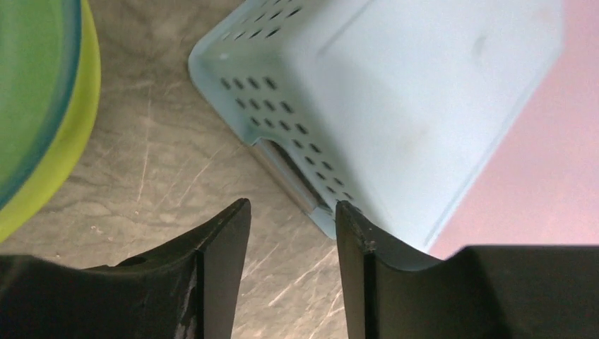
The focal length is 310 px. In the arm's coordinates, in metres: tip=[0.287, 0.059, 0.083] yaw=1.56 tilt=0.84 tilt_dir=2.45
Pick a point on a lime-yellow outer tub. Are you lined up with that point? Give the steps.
Lime-yellow outer tub: pixel (40, 186)
Spot straight below the gripper: (232, 172)
Offset right in the picture ~ -0.089 m
Offset up in the picture ~ 0.030 m, after correcting for the viewing angle (in raw pixels, the point is below the landing spot)
Picture right, in the arm's axes = (cos(yaw), sin(yaw)) = (cos(1.56), sin(1.56)) = (0.011, 1.000)
Picture up, in the arm's axes = (-sin(yaw), cos(yaw)) = (-1.000, 0.011)
Move = offset right * picture right + offset up * picture up = -0.089 * (0.011, 1.000) + 0.030 * (-1.000, 0.011) = (-0.031, -0.089) m
Goal = tip + move = (0.287, 0.059) + (-0.031, -0.089) = (0.256, -0.030) m
Distance to move = sqrt((-0.031)**2 + (-0.089)**2) = 0.094 m
Lined up (within 0.02 m)? 0.094 >= 0.02, so no
